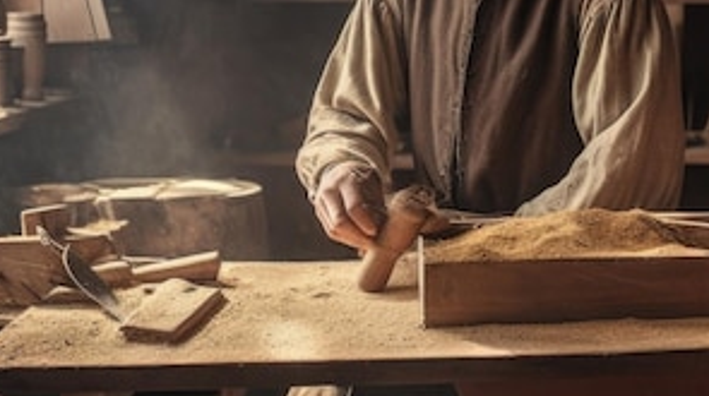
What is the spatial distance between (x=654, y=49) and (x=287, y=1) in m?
2.78

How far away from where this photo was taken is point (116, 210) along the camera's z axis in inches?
141

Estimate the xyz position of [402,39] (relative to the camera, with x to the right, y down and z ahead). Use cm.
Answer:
(12, -41, 320)

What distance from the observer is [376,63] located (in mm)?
3156

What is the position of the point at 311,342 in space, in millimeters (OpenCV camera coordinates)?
(-69, 236, 2095)

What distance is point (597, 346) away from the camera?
2.03 meters

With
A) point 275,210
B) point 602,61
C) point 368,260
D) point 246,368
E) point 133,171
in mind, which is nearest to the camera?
point 246,368

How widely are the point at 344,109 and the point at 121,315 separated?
3.19ft

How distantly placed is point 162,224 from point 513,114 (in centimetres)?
112

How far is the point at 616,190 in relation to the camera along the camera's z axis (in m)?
2.69

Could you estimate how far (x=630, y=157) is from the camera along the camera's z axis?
2.70m

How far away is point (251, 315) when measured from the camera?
2.28 meters

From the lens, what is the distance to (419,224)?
233 cm

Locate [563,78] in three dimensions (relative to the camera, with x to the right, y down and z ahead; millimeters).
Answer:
(504, -290, 2997)

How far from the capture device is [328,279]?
8.31 feet

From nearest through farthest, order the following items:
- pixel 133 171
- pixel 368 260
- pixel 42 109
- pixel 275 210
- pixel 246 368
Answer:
pixel 246 368
pixel 368 260
pixel 42 109
pixel 133 171
pixel 275 210

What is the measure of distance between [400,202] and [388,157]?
69 centimetres

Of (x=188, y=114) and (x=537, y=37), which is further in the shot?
(x=188, y=114)

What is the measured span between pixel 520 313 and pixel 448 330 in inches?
5.2

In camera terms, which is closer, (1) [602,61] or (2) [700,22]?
(1) [602,61]

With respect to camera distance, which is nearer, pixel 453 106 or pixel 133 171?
pixel 453 106

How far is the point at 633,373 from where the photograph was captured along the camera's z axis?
6.58 feet

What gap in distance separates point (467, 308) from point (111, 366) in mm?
593
